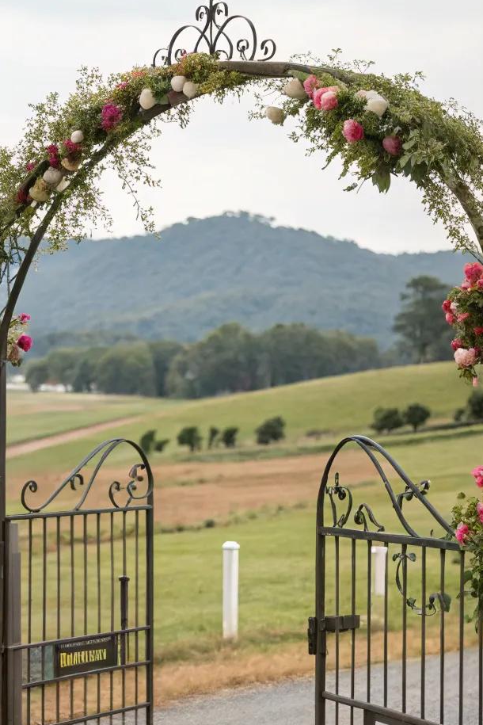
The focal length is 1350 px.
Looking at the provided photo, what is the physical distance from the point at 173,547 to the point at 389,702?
1325 centimetres

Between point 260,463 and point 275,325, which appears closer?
point 260,463

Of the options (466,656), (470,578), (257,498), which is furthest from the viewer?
(257,498)

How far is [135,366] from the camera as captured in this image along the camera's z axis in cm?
4530

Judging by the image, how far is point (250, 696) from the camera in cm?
1146

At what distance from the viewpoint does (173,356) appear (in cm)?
4769

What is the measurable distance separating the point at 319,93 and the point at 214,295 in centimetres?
5421

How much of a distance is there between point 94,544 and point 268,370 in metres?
24.1

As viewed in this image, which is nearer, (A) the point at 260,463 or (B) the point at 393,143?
(B) the point at 393,143

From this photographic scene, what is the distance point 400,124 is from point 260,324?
4911 cm

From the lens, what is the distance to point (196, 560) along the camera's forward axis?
23636mm

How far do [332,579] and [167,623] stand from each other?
3.18 metres

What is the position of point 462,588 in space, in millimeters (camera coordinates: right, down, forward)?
(878, 898, 5361)

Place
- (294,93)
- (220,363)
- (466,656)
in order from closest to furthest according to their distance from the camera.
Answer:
1. (294,93)
2. (466,656)
3. (220,363)

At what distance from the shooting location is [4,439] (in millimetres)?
7955

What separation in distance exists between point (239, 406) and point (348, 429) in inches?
176

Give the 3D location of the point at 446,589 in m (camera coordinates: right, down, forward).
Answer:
(2.88, 3.17, 18.88)

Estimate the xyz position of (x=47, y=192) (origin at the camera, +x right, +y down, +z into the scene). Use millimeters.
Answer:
(-1090, -952, 7638)

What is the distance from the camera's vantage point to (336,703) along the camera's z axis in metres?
6.00

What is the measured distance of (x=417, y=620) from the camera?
55.1 feet

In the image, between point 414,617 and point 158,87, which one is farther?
point 414,617

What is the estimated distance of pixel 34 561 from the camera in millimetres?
24465

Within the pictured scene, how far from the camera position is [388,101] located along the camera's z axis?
5.90m
